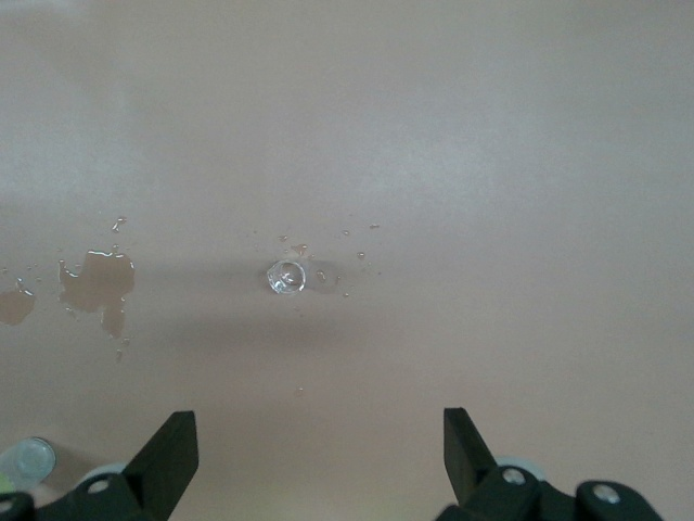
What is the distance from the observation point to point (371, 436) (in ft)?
2.21

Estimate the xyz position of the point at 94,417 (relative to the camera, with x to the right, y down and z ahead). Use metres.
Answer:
(-0.414, 0.252, 0.676)

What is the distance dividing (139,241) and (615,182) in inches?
28.38

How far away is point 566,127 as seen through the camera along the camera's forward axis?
1.995 ft

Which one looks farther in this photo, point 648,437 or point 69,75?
point 648,437

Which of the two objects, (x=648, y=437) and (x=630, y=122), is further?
(x=648, y=437)

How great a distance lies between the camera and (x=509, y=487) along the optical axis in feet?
0.33

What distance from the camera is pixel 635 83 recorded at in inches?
23.59

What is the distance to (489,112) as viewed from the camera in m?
0.61

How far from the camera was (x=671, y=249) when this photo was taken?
0.63 m

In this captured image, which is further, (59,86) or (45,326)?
(45,326)

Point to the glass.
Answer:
(287, 278)

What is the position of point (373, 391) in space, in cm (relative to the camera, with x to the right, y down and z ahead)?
(3.8, 20.4, 66.2)

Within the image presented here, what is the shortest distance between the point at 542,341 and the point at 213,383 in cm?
52.1

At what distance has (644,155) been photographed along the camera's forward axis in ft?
2.00

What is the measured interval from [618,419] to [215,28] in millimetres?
856

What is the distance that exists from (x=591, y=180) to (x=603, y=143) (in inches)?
2.17

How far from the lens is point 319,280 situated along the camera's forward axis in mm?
641
